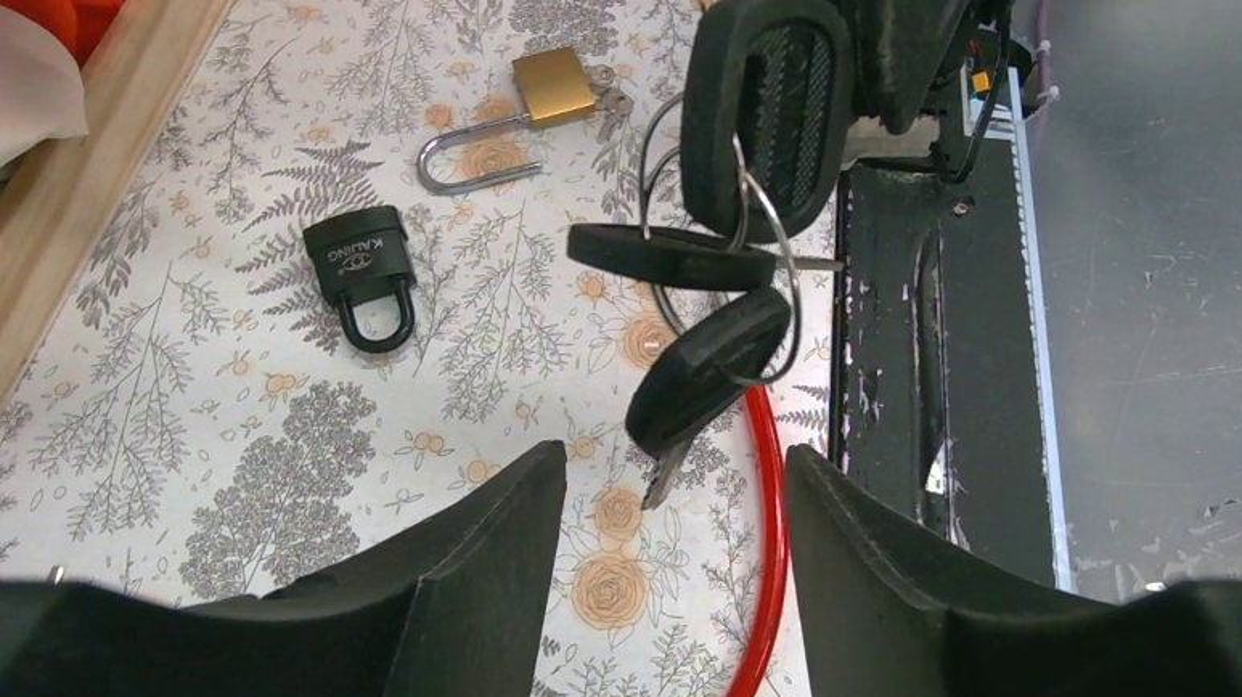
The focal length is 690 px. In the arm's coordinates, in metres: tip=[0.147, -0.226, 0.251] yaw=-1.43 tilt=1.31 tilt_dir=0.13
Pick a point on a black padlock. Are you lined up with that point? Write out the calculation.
Black padlock: pixel (357, 240)
Going straight down, the gripper lands at: (674, 453)
Offset right in the image ≈ -0.183 m
Offset up in the image ≈ 0.195 m
Image right, in the arm's axes = (cos(yaw), sin(yaw)) = (cos(-1.43), sin(-1.43)) = (0.140, -0.990)
Image up, in the arm's axes = (-sin(yaw), cos(yaw)) = (0.990, 0.140)
Move = offset right * image right + offset up * image up = -0.183 * (0.140, -0.990) + 0.195 * (0.990, 0.140) = (0.167, 0.208) m
Goal = tip + move = (0.147, -0.226) + (0.167, 0.208) = (0.314, -0.018) m
Length of the move = sqrt(0.167^2 + 0.208^2) = 0.267 m
Lined up (within 0.02 m)? 0.267 >= 0.02, so no
